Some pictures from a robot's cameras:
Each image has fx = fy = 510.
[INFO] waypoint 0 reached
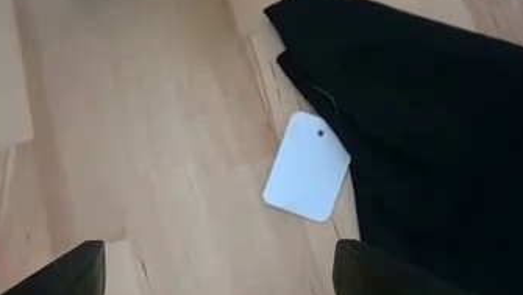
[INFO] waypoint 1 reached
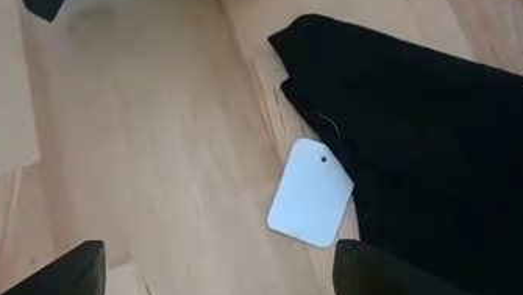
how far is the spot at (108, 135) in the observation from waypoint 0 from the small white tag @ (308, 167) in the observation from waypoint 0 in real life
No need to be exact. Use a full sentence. The direct distance between the small white tag @ (308, 167) in the observation from waypoint 0 and the spot at (108, 135) in the observation from waypoint 0 works out to 12 cm.
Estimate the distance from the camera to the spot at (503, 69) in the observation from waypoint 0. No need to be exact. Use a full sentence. Judging by eye, the spot at (503, 69) in the observation from waypoint 0 is 27 cm from the camera.
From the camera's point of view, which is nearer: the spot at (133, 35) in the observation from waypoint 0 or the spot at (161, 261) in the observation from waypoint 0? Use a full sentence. Comparing how far the spot at (133, 35) in the observation from waypoint 0 and the spot at (161, 261) in the observation from waypoint 0 are from the camera, the nearer is the spot at (161, 261) in the observation from waypoint 0.
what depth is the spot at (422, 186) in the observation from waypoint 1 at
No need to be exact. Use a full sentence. The camera depth at the spot at (422, 186) in the observation from waypoint 1 is 26 cm.
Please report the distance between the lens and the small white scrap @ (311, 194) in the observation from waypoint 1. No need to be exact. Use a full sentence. The small white scrap @ (311, 194) in the observation from waypoint 1 appears at a camera distance of 27 cm.
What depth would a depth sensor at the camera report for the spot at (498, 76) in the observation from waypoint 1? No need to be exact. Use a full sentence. The spot at (498, 76) in the observation from waypoint 1 is at a depth of 27 cm.
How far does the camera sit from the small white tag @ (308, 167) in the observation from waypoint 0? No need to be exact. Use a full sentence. The small white tag @ (308, 167) in the observation from waypoint 0 has a depth from the camera of 27 cm.
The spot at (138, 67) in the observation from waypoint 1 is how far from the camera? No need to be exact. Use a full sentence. Measured from the camera, the spot at (138, 67) in the observation from waypoint 1 is 32 cm away.
